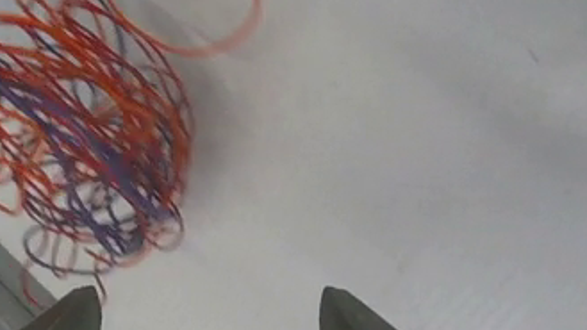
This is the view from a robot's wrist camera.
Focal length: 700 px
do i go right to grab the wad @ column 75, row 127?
nope
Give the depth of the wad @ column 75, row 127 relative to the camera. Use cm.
~23.2 cm
